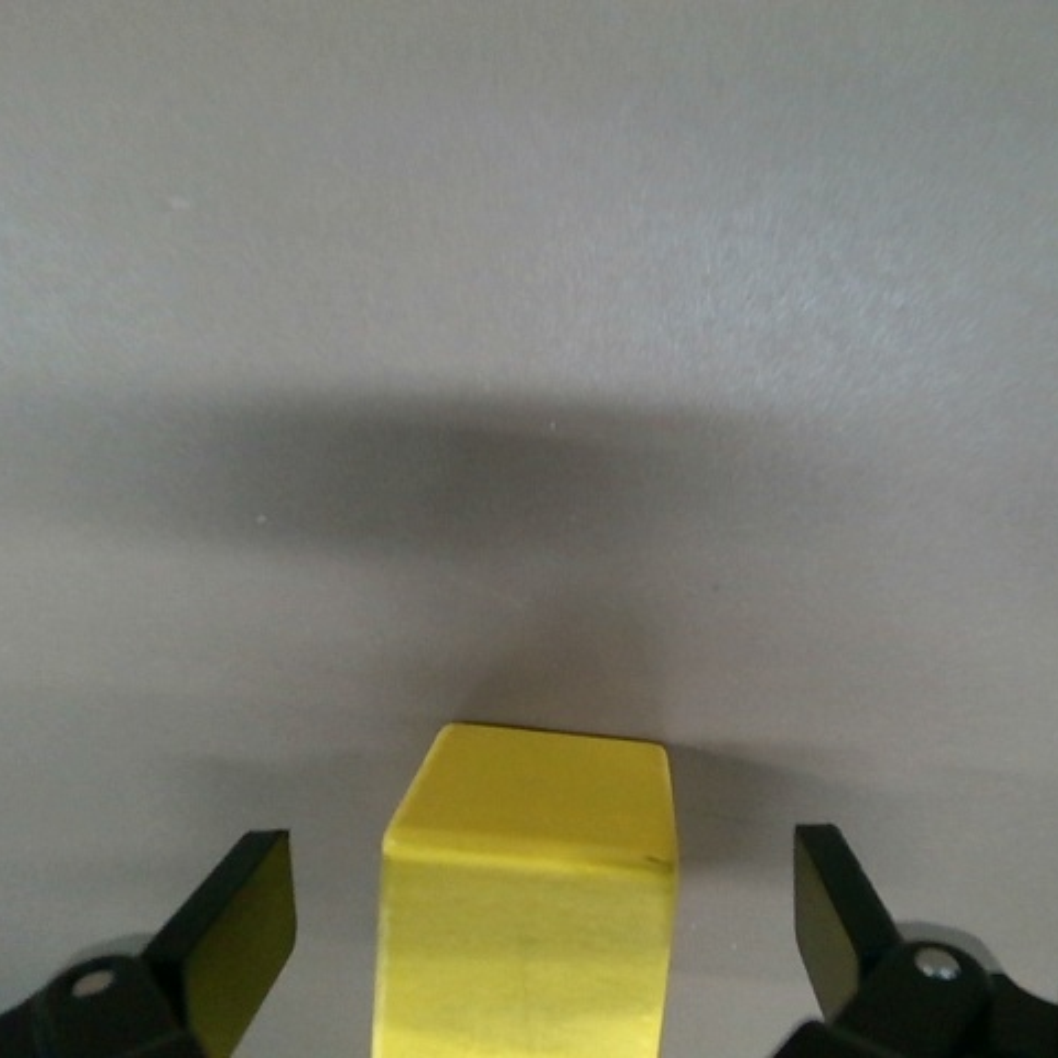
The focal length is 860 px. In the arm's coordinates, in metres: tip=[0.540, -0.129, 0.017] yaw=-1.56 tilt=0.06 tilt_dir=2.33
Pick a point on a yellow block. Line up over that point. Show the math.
Yellow block: pixel (530, 882)
Spot straight below the gripper: (544, 843)
Error right in the picture ≈ 0.000 m
Error up in the picture ≈ 0.007 m (measured in the arm's xy plane; from this camera angle, the point appears below the landing spot)
Picture right, in the arm's axes = (cos(yaw), sin(yaw)) = (cos(-1.56), sin(-1.56)) = (0.011, -1.000)
Picture up, in the arm's axes = (-sin(yaw), cos(yaw)) = (1.000, 0.011)
Move = error right * picture right + error up * picture up = 0.000 * (0.011, -1.000) + 0.007 * (1.000, 0.011) = (0.007, 0.000) m
Goal = tip + move = (0.540, -0.129) + (0.007, 0.000) = (0.547, -0.129) m
Distance to move = sqrt(0.007^2 + 0.000^2) = 0.007 m
Lined up before moving (within 0.02 m)? 0.007 < 0.02, so yes
